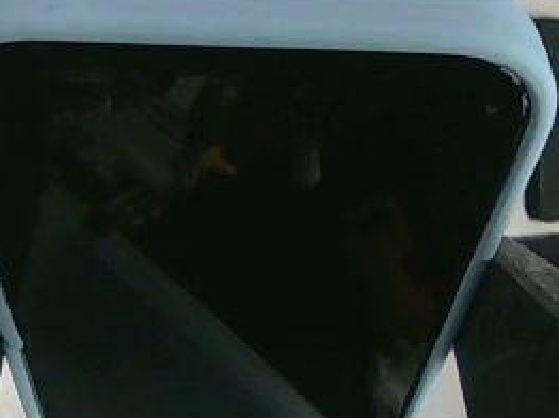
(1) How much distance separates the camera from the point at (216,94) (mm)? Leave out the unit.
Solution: 97
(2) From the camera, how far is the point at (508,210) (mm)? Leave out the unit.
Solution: 113
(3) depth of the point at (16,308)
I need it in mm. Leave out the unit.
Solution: 127
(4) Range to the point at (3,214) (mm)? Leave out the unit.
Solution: 110
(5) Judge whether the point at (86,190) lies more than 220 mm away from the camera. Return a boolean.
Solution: false
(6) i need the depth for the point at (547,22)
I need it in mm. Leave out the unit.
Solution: 608
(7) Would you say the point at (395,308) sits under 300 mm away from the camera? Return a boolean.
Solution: true
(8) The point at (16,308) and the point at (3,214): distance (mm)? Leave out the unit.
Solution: 22
